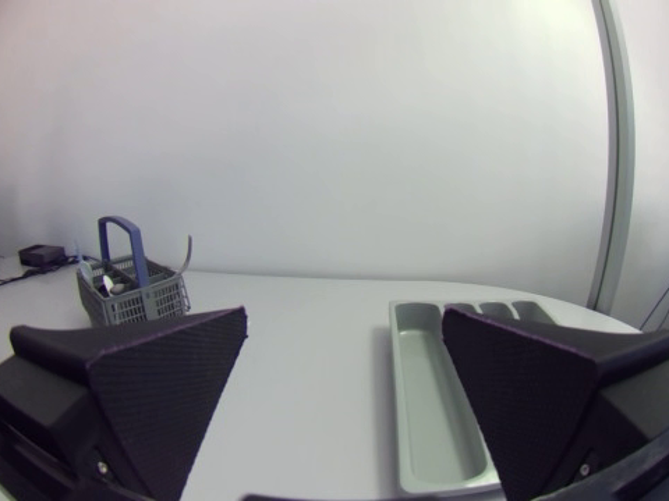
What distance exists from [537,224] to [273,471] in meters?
0.83

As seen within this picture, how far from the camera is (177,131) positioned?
77.1 cm

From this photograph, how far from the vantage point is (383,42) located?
2.166ft

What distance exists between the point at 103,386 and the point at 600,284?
82.0 centimetres

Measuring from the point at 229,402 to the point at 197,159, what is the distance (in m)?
0.66

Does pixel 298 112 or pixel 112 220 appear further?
pixel 298 112

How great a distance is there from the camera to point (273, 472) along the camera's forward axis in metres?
0.26

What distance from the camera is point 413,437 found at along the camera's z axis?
11.84 inches

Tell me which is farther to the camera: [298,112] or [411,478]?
[298,112]

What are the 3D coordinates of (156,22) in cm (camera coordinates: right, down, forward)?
(-56.9, -69.7, 68.1)

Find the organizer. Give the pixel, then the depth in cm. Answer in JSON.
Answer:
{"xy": [424, 397], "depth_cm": 36.9}

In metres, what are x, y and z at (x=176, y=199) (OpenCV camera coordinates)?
(-0.455, -0.141, 0.822)

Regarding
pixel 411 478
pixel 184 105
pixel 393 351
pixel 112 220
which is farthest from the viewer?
pixel 184 105

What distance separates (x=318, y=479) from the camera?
253 millimetres

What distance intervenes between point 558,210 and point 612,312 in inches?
12.96

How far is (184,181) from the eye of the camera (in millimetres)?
806

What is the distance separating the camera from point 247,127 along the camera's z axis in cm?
75.3

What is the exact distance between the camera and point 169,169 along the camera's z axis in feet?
2.63
